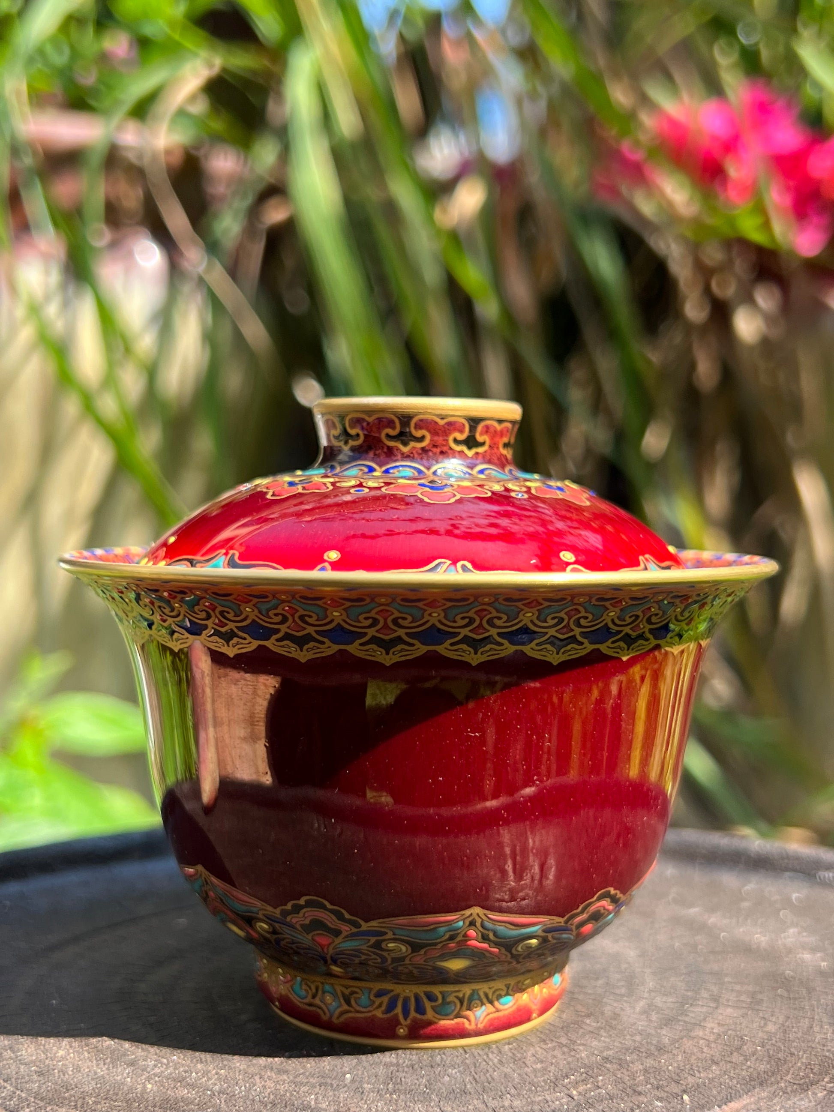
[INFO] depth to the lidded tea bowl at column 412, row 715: 214 mm
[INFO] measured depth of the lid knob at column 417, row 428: 242 mm
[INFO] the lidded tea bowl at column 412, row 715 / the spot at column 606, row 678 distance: 28 mm
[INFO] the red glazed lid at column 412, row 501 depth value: 224 mm
